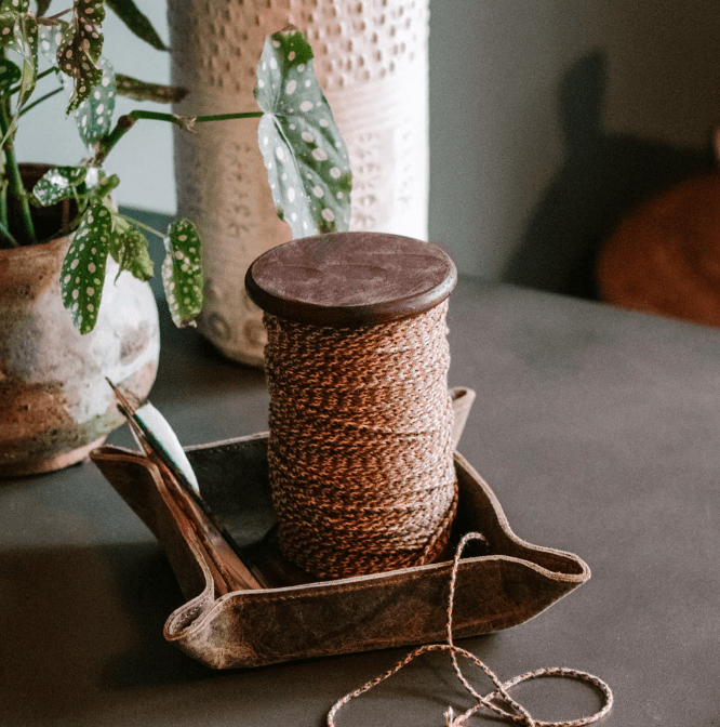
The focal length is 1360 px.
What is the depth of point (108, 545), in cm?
69.0
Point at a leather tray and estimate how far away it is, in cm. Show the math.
Position in the image: (333, 603)
Edge pixels: (112, 486), (584, 581)
Size in pixels = sqrt((584 - 112)**2 + (581 - 486)**2) = 481 px
Real size ~ 20.8 cm
Distance = focal length * real size / size in pixels = 1360 * 20.8 / 481 = 58.8 cm
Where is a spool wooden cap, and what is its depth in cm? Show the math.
Position in the image: (351, 278)
Edge pixels: (245, 282), (455, 274)
Size in pixels = sqrt((455 - 245)**2 + (282 - 274)**2) = 210 px
Real size ~ 9.3 cm
Distance = focal length * real size / size in pixels = 1360 * 9.3 / 210 = 60.2 cm
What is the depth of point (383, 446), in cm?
60.5
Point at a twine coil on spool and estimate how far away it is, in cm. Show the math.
Position in the image: (359, 398)
Edge pixels: (349, 233), (369, 570)
Size in pixels = sqrt((369 - 349)**2 + (570 - 233)**2) = 338 px
Real size ~ 15.1 cm
Distance = focal length * real size / size in pixels = 1360 * 15.1 / 338 = 60.8 cm
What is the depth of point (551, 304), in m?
0.936
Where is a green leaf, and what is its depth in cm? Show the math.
Position in the image: (301, 139)
Edge pixels: (277, 32), (320, 232)
Size in pixels = sqrt((320 - 277)**2 + (232 - 32)**2) = 205 px
Real size ~ 9.7 cm
Distance = focal length * real size / size in pixels = 1360 * 9.7 / 205 = 64.4 cm
